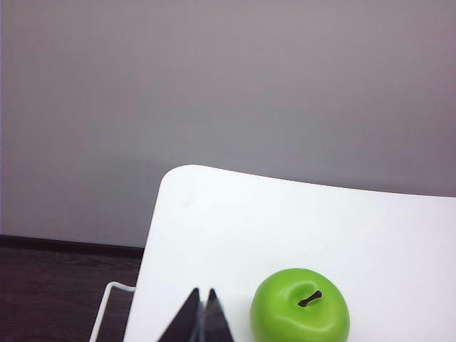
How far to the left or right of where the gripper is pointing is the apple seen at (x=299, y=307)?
right by 5.9 centimeters
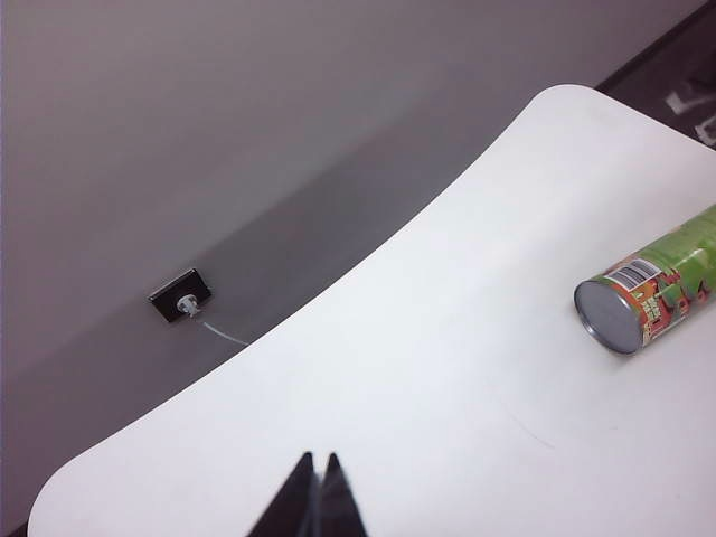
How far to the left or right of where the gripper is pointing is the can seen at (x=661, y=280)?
right by 23.0 centimeters
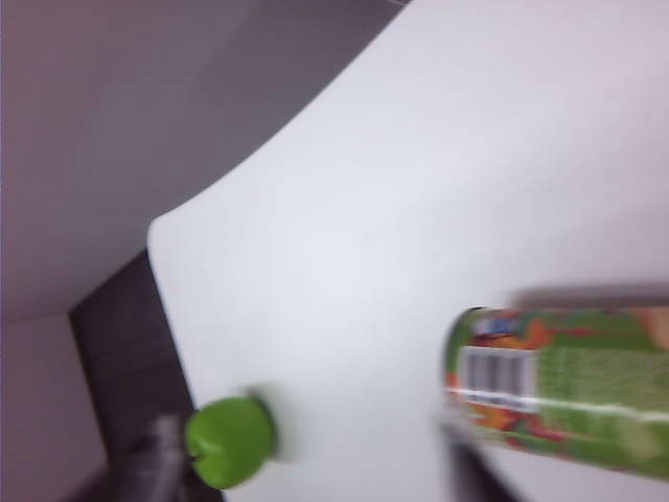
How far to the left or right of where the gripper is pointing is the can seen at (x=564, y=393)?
right by 9.3 centimeters
